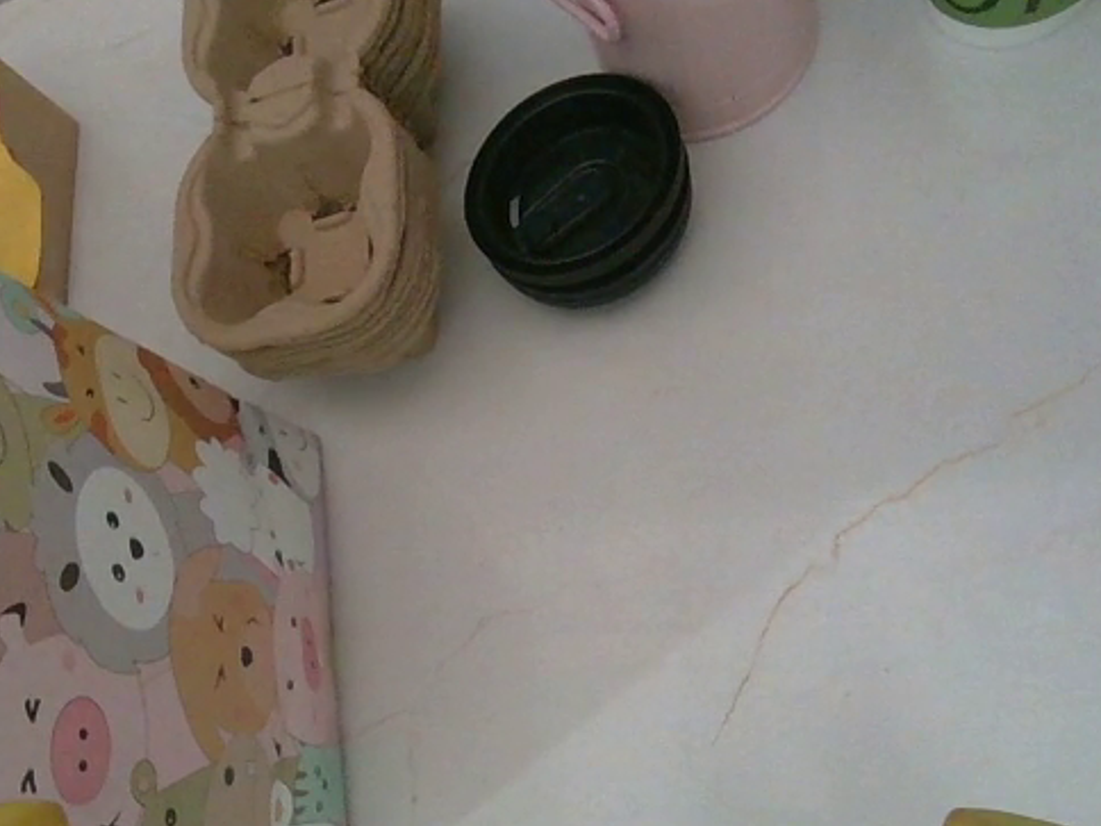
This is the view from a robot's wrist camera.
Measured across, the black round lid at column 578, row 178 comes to 89 mm.
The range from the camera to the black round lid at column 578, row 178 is 369 mm.
